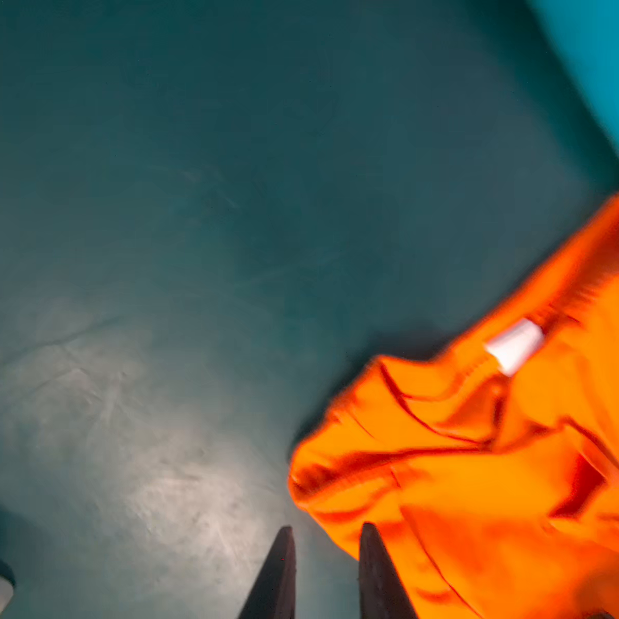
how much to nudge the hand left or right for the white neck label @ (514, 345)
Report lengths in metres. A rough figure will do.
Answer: 0.10 metres right.
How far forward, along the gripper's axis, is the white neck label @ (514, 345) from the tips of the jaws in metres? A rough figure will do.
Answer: 0.10 metres.
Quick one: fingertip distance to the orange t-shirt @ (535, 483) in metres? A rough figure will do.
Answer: 0.16 metres.
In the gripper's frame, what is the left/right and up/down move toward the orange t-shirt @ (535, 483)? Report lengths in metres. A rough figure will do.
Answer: 0.12 metres right, 0.08 metres down.
